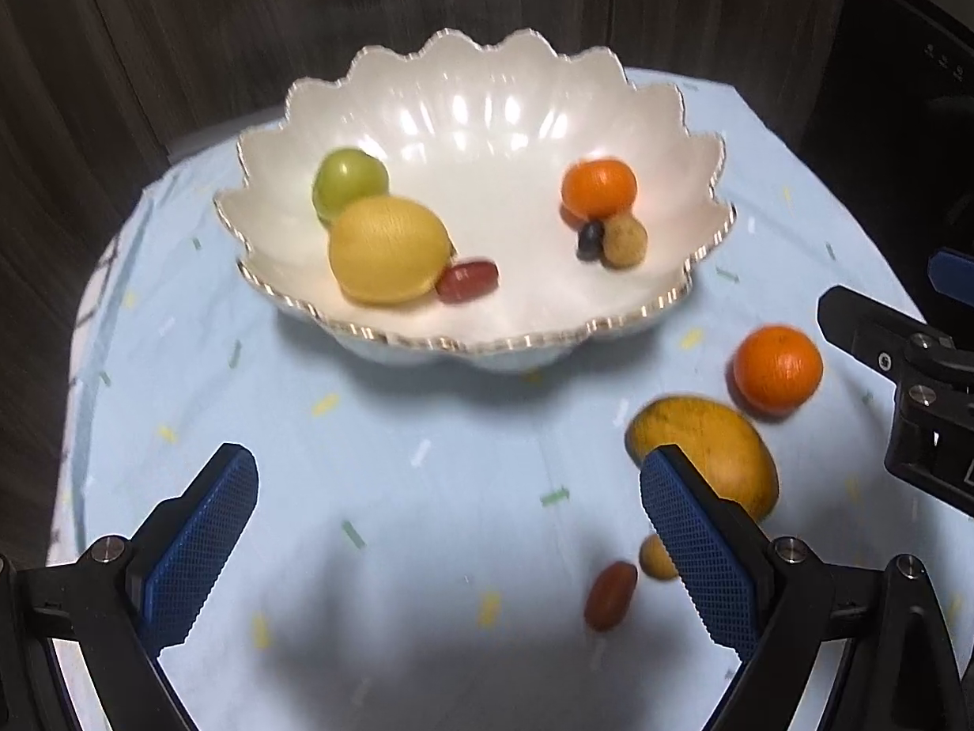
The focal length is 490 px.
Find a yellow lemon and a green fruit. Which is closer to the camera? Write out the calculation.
Yellow lemon: at (386, 244), depth ≈ 22.8 cm
Green fruit: at (351, 176), depth ≈ 26.8 cm
Depths: 22.8 < 26.8
Closer: yellow lemon
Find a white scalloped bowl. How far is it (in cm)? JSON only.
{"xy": [478, 133], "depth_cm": 34.3}
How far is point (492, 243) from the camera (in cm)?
28.5
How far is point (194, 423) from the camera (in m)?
0.23
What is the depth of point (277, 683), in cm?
15.0
